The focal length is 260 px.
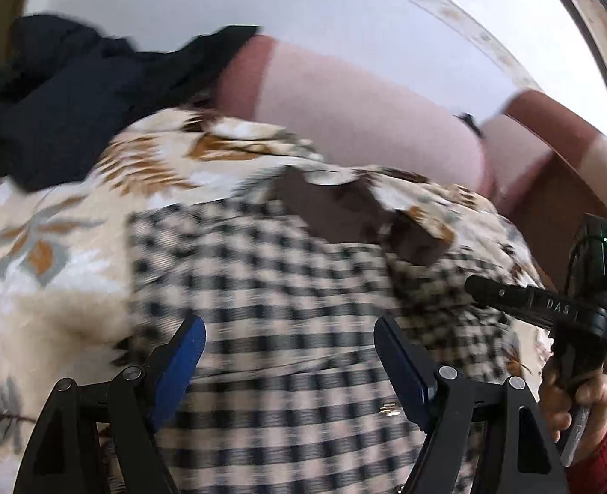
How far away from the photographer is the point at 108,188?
24.4 cm

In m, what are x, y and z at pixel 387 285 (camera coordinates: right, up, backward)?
(0.093, -0.042, -0.280)

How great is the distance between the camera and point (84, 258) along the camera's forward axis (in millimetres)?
180

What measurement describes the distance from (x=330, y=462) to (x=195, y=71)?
0.59 metres

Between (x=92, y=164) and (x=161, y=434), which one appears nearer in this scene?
(x=161, y=434)

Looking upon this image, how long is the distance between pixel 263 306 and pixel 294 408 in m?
0.09

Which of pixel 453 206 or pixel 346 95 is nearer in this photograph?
pixel 346 95

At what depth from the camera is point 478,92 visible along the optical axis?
69.7 centimetres

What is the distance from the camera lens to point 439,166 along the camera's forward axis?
58.1 cm

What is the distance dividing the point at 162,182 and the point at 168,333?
207 mm

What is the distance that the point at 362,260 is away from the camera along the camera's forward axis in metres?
0.30

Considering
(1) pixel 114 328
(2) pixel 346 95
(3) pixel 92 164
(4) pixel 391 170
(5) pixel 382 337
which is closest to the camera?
(5) pixel 382 337

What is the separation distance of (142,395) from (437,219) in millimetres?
554

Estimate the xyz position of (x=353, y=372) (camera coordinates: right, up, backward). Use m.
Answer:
(0.044, -0.106, -0.205)

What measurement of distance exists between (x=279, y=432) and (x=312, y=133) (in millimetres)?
504

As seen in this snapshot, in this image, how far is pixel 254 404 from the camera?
157 millimetres

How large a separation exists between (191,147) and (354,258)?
0.29 metres

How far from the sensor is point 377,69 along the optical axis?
660 millimetres

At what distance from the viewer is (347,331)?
0.710ft

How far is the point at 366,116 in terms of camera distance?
1.663ft

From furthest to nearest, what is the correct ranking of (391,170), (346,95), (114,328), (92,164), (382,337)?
(391,170) → (346,95) → (92,164) → (114,328) → (382,337)

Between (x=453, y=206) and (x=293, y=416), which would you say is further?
(x=453, y=206)

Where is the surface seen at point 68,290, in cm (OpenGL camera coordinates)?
(-19.2, -3.5, -15.0)
